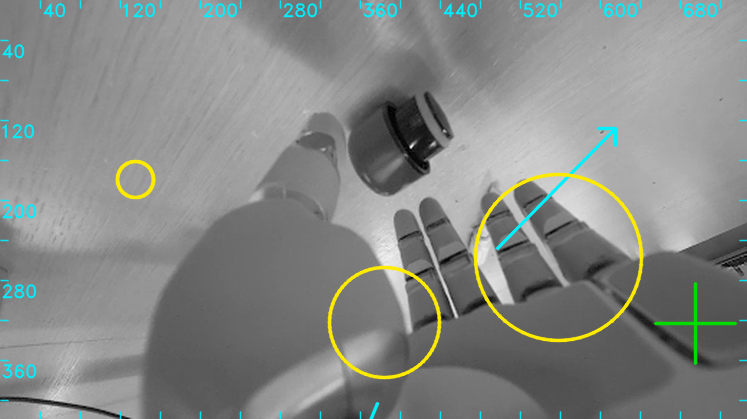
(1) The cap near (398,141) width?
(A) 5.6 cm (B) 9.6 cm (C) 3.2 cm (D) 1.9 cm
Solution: (A) 5.6 cm
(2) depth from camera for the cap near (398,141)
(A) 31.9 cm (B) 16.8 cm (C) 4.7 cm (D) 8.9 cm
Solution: (B) 16.8 cm
